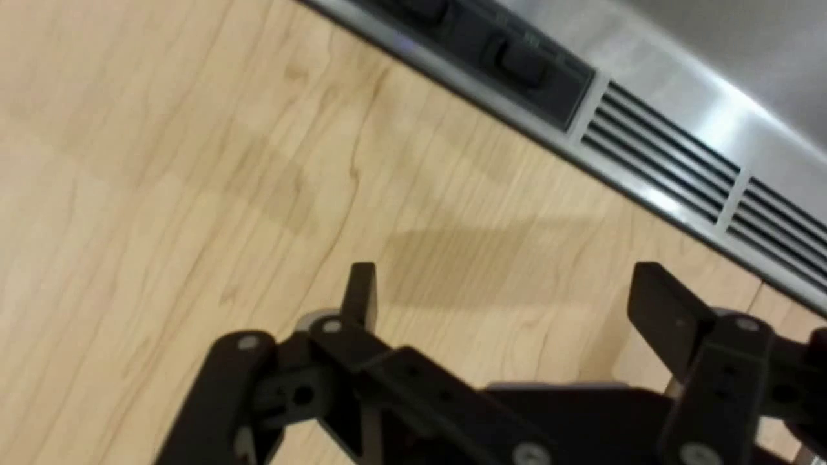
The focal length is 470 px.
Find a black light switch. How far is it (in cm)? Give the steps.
Pixel: (521, 63)
Edge pixels: (498, 51), (544, 75)
Size in pixels = √((544 - 498)² + (75 - 51)²) = 52 px
Actual size ≈ 2.1 cm
Distance = focal length · actual size / size in pixels = 470 · 2.1 / 52 = 19.0 cm
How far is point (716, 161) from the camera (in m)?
0.22
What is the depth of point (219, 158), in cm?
16.8
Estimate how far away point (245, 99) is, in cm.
16.8
